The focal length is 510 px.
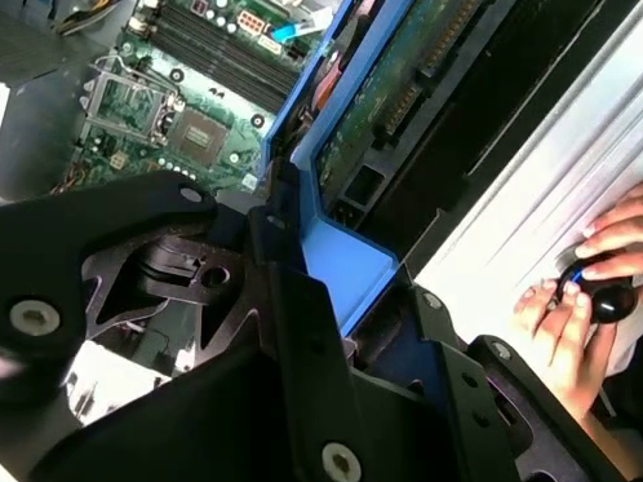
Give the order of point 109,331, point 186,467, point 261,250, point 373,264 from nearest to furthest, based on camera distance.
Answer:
1. point 186,467
2. point 261,250
3. point 373,264
4. point 109,331

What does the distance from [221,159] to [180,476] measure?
0.402 meters

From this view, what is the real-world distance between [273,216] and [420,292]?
4.2 cm

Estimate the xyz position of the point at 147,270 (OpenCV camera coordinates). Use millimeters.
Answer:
(-36, 6, 104)

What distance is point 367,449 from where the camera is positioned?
0.069 m

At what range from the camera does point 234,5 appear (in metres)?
0.386

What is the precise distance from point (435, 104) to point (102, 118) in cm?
36.8

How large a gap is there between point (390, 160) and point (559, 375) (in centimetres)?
42.2

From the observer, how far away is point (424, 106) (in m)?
0.125

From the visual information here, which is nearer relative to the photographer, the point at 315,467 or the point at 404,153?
the point at 315,467

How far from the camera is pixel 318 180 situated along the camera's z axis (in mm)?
150

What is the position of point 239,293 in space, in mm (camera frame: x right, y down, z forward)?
(-19, 12, 114)

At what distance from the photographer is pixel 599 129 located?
0.447 metres

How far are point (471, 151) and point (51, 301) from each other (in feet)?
0.326

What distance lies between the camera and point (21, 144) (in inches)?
12.94

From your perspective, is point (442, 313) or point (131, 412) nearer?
point (131, 412)

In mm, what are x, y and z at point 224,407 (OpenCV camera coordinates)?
(-14, 24, 72)

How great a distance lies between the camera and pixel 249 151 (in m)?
0.441

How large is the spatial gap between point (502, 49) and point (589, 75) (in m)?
0.367

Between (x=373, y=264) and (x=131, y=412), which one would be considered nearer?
(x=131, y=412)

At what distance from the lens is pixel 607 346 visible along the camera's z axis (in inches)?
18.49

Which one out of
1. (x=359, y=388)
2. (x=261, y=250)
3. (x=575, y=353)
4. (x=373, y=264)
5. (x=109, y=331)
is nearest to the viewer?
(x=359, y=388)

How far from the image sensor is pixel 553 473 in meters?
0.100
